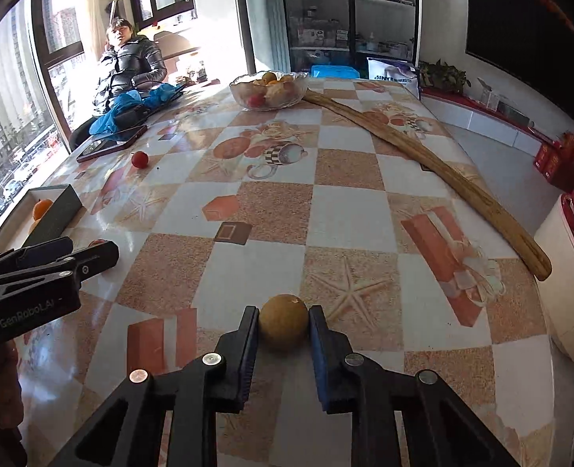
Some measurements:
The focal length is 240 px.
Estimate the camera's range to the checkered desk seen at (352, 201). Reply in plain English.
The range from the camera to the checkered desk seen at (352, 201) is 0.187 metres.
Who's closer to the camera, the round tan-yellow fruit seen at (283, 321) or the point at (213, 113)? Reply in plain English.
Of the round tan-yellow fruit seen at (283, 321) and the point at (213, 113), the shallower in depth is the round tan-yellow fruit seen at (283, 321).
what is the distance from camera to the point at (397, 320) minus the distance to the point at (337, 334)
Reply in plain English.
Compared with the point at (337, 334), the point at (397, 320) is farther from the lens by 0.030 metres.
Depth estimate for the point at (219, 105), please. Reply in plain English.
In this image, the depth of the point at (219, 105) is roughly 0.387 metres.
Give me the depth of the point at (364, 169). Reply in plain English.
In this image, the depth of the point at (364, 169) is roughly 0.216 metres.
